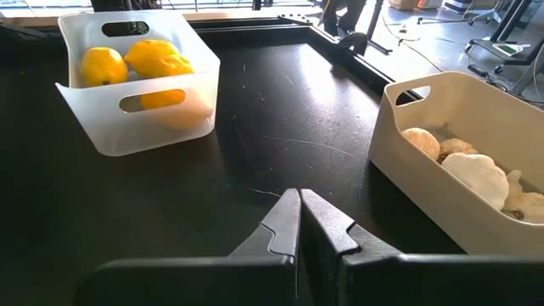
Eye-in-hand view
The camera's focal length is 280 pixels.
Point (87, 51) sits 35.2 cm from the camera.
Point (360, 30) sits 312.5 cm from the camera.
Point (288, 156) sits 30.4 cm from the camera.
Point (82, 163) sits 26.7 cm from the camera.
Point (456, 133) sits 34.4 cm from the camera.
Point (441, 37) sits 340.3 cm from the camera.
